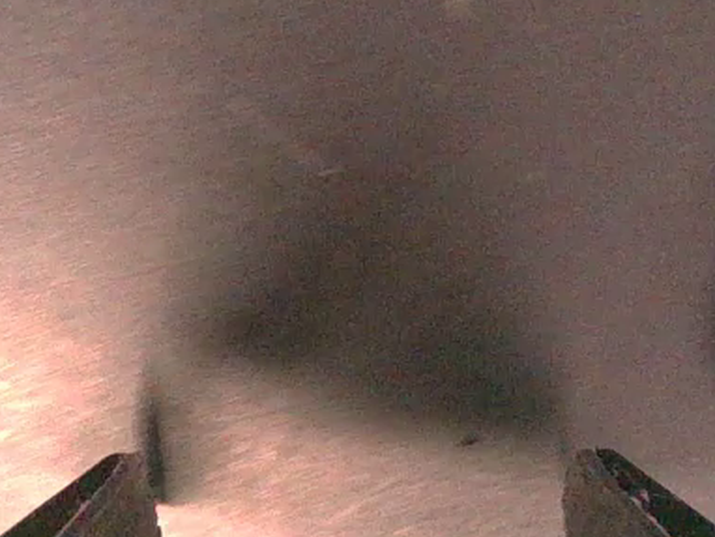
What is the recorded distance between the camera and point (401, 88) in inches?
3.45

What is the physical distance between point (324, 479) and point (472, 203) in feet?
0.146

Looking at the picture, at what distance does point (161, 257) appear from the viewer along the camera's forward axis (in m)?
0.093

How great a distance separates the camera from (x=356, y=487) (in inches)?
4.18

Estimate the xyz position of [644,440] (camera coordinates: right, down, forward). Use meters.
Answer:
(0.041, 0.024, 0.106)

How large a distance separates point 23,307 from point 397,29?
5.9 centimetres

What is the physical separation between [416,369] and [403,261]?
0.016 meters

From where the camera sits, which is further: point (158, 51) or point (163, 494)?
point (163, 494)

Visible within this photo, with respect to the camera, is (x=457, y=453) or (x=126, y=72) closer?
(x=126, y=72)

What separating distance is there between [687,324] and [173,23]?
77 millimetres

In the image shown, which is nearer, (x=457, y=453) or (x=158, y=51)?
(x=158, y=51)

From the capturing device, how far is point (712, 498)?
110mm

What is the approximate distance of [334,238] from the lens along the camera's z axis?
9.3 cm

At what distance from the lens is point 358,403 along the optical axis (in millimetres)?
102

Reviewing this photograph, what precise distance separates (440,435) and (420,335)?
16 millimetres

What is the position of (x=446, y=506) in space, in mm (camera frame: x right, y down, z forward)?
(13, 34, 108)

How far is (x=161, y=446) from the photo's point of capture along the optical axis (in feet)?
0.335

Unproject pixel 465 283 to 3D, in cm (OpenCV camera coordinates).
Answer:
(1.4, 0.2, 9.7)

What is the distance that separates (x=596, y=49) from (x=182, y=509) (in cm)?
8.3

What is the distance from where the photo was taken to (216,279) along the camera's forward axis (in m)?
0.094

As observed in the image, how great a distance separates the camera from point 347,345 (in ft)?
0.323
